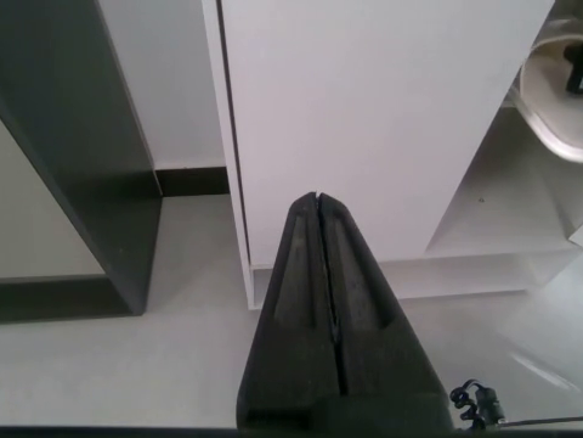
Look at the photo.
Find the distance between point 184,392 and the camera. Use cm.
The camera is 58.2 cm from point 184,392.
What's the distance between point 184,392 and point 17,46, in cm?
About 48.1 cm apart.
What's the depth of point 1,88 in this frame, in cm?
I'd estimate 31.5 cm.
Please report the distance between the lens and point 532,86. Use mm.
Approximately 423 mm.
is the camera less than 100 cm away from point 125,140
Yes.
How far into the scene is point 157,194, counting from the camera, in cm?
Maybe 77.1 cm.
